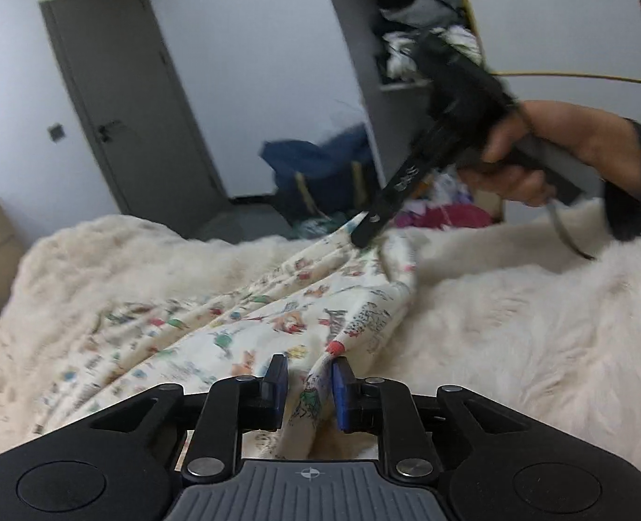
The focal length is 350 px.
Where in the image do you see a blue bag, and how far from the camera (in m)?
[322, 170], 1.303 m

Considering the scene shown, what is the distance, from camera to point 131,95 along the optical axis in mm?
1738

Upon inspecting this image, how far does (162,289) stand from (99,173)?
1.672 metres

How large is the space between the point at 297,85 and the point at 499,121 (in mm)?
1634

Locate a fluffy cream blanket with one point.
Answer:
[533,334]

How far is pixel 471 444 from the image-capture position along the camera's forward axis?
2.47 inches

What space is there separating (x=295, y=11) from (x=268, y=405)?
179.7cm

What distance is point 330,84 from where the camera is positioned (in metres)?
1.538

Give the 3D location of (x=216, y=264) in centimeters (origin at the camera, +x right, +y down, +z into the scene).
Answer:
(-15.5, 0.5, 50.8)

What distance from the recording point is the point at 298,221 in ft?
5.051

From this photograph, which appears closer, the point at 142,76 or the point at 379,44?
the point at 379,44

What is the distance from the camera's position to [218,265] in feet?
1.656

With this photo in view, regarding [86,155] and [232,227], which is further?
[232,227]

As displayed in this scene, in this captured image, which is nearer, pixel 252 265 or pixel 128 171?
pixel 252 265

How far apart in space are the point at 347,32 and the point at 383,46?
18.2 centimetres

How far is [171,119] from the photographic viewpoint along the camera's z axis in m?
1.989

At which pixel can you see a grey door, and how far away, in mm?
[121,105], 1698 mm

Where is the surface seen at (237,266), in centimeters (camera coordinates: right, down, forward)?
(-12.0, 0.8, 49.7)

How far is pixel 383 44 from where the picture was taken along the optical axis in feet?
3.510

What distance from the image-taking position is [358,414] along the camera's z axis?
90 millimetres
